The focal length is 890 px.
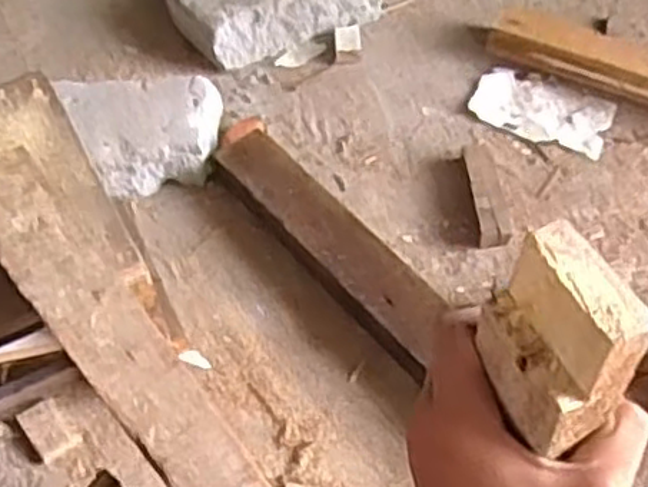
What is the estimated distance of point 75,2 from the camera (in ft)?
3.62

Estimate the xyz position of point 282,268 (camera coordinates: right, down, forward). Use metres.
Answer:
(-0.041, 0.025, 0.883)

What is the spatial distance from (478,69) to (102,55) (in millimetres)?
439

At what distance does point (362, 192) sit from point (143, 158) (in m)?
0.23

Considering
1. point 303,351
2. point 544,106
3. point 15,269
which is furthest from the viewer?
point 544,106

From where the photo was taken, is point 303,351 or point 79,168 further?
point 303,351

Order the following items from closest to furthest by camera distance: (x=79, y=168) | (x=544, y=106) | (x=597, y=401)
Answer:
(x=597, y=401) < (x=79, y=168) < (x=544, y=106)

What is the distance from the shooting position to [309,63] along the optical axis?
1033 millimetres

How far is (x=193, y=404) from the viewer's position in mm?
612

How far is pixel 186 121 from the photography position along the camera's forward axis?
90.9cm

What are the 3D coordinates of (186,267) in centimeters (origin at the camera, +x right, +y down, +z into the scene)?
(-13.7, 2.4, 88.6)

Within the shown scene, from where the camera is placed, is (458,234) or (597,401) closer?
(597,401)

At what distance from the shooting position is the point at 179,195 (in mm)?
934

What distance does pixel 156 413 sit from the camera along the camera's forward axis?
606 mm

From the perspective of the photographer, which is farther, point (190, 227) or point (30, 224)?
point (190, 227)

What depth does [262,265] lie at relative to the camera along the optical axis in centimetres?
88.7

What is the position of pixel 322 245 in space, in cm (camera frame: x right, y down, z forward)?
(-0.1, 0.2, 85.6)

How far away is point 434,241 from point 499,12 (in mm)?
324

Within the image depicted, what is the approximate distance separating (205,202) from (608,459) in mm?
642

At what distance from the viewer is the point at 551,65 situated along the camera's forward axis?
999 mm

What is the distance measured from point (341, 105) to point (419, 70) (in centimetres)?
10.6

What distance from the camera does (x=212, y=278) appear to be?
2.887ft

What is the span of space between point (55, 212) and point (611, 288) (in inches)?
15.99
